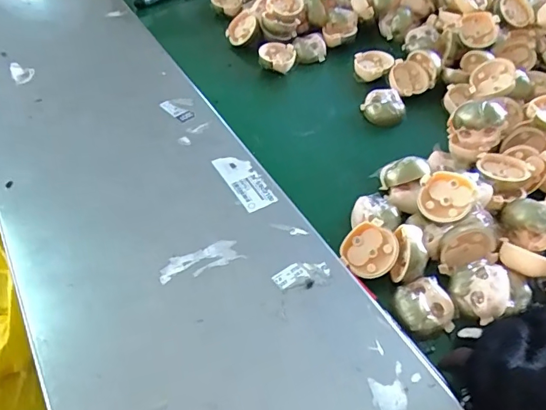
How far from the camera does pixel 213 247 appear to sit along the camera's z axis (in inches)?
15.70

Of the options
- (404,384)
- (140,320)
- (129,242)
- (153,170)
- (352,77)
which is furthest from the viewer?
(352,77)

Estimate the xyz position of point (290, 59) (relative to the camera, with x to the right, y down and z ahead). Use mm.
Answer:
(24, -193, 613)

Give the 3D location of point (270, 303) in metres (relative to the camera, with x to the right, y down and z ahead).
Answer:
(-0.002, 0.077, 0.360)

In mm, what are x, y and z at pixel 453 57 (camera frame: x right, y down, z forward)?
(235, -192, 603)

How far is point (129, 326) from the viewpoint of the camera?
0.35 m

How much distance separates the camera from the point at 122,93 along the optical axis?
533mm

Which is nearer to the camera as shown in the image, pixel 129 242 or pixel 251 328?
pixel 251 328

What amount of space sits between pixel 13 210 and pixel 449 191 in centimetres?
40.9

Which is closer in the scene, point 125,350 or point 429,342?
point 125,350

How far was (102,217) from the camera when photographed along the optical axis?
42.5 centimetres

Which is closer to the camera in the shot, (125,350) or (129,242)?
(125,350)

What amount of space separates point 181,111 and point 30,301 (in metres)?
0.26

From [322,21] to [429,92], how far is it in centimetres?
19.7

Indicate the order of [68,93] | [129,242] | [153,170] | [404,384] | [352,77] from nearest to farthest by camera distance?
[404,384] < [129,242] < [153,170] < [68,93] < [352,77]

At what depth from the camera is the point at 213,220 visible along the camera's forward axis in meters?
0.42

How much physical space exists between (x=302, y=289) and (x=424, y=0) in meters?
0.51

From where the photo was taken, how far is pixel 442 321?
1.223 ft

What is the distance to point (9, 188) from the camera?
1.449ft

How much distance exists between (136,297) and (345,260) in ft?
0.59

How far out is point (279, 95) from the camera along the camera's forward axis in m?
0.58

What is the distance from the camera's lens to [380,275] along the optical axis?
40.1cm

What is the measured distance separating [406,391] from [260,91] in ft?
1.34
